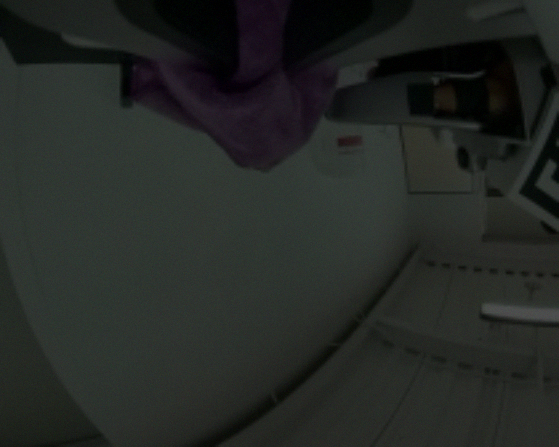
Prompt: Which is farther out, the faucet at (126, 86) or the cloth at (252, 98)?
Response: The faucet.

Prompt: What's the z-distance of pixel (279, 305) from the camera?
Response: 132.0 centimeters.

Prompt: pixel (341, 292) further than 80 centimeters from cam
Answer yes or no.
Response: Yes.

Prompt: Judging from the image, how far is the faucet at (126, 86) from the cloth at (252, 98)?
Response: 76.1 centimeters.

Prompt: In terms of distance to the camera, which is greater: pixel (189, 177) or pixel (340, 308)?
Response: Pixel (340, 308).

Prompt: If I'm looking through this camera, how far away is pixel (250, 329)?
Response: 118.5 centimeters.

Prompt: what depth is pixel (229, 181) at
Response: 97.2 centimeters.

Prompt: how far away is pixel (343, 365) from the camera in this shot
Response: 168.3 centimeters.

